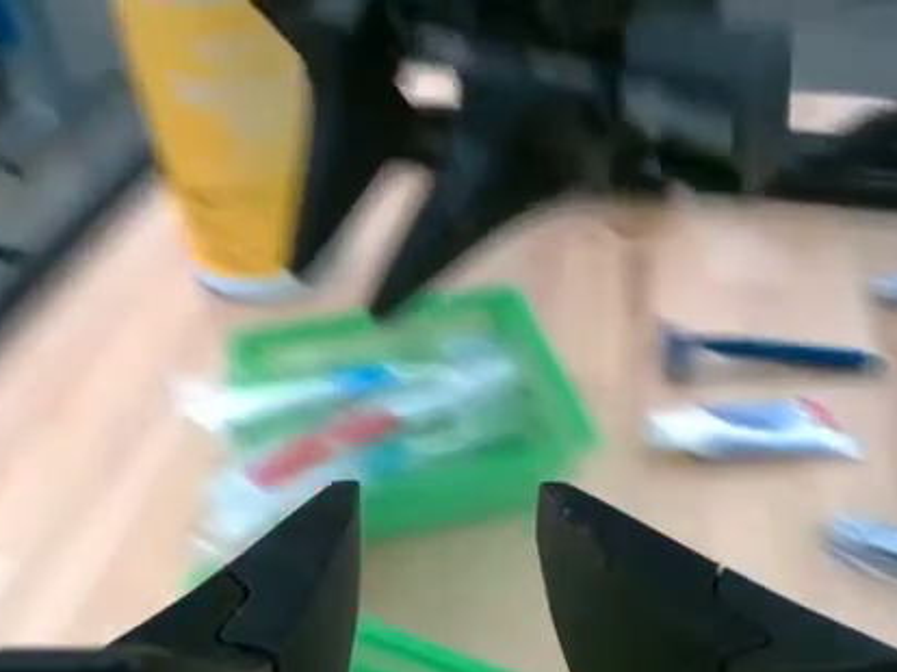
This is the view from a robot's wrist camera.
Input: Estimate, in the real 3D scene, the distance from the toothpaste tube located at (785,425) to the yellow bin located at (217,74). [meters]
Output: Approximately 0.337m.
